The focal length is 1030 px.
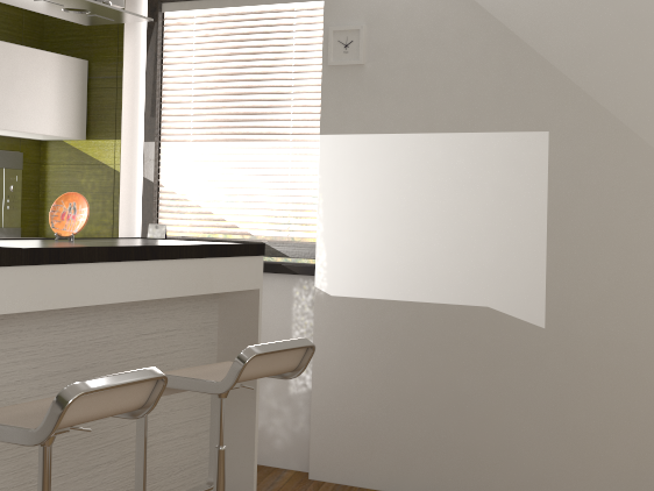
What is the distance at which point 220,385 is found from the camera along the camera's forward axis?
3157mm

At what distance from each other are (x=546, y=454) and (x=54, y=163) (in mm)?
3099

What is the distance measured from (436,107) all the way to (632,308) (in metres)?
1.22

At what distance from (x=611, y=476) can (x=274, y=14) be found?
11348 millimetres

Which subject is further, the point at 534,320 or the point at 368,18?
the point at 368,18

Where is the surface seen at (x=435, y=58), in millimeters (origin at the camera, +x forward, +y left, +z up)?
(4626, -488, 838)

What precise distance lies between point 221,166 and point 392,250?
1.23 metres

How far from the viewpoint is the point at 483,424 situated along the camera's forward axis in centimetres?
455

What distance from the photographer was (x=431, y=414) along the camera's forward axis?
466cm

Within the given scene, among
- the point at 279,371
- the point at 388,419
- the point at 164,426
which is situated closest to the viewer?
the point at 279,371

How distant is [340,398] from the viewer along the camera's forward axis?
15.9 feet

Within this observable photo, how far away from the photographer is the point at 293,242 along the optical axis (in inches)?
207

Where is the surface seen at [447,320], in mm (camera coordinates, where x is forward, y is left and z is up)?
(4617, -538, -335)

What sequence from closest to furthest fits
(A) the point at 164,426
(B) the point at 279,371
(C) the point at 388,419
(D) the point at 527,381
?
(B) the point at 279,371, (A) the point at 164,426, (D) the point at 527,381, (C) the point at 388,419

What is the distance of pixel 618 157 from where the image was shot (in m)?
4.27

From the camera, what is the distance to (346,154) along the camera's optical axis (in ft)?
15.8

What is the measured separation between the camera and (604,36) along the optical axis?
4.29 metres

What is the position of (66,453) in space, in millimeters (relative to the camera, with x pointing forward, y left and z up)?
(3651, 920, -735)

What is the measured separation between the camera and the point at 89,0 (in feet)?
11.8

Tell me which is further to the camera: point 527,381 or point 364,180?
point 364,180

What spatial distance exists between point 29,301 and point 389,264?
1984 mm

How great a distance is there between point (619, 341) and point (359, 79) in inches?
65.4

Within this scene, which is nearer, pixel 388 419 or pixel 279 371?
pixel 279 371
